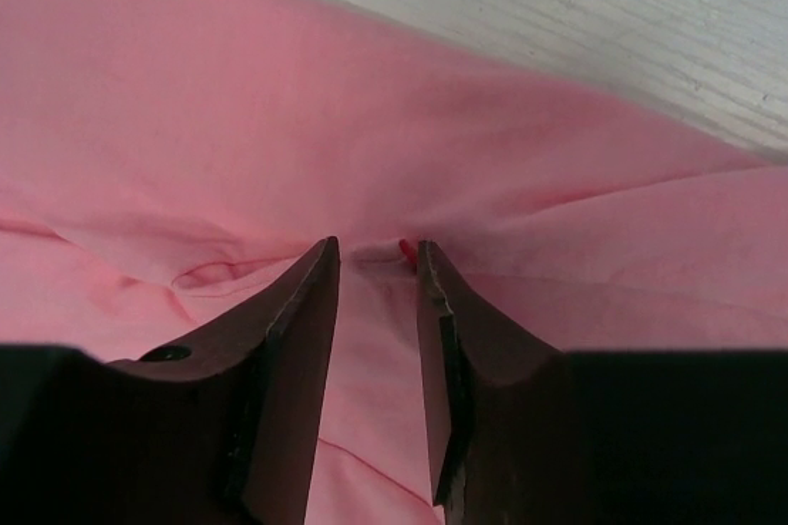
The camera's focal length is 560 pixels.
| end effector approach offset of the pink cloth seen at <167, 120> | 66 millimetres |
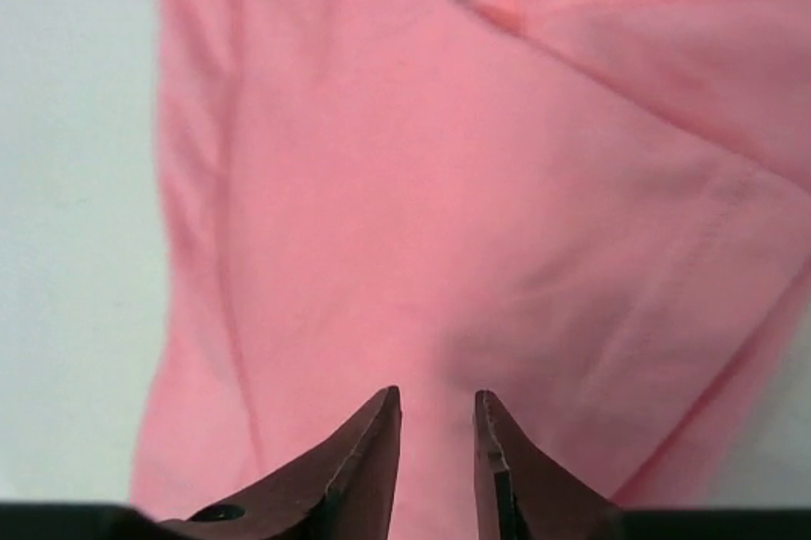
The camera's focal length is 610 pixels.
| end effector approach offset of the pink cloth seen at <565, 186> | 44 millimetres |
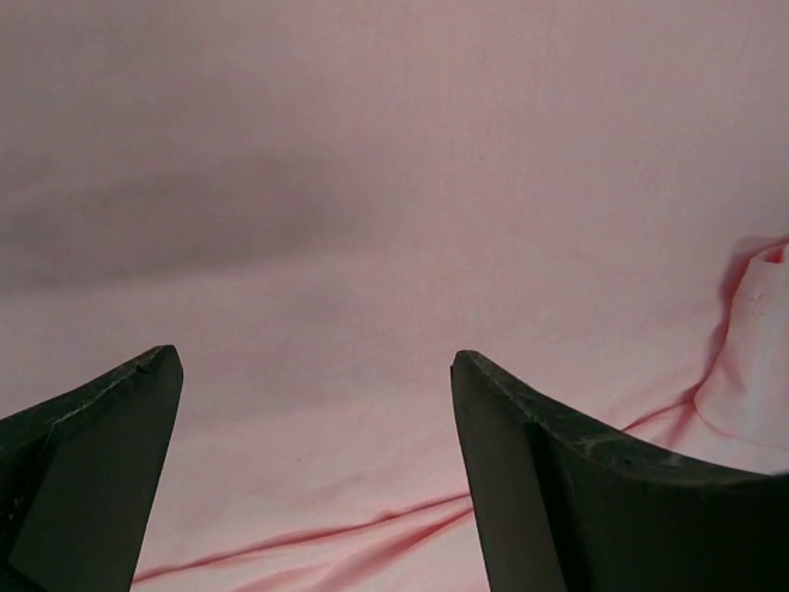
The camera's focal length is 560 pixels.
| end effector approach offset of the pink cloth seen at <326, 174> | 69 millimetres |
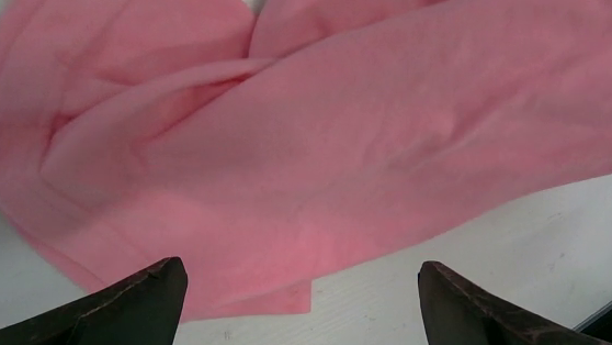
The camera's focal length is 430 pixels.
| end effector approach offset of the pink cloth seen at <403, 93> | 106 millimetres |
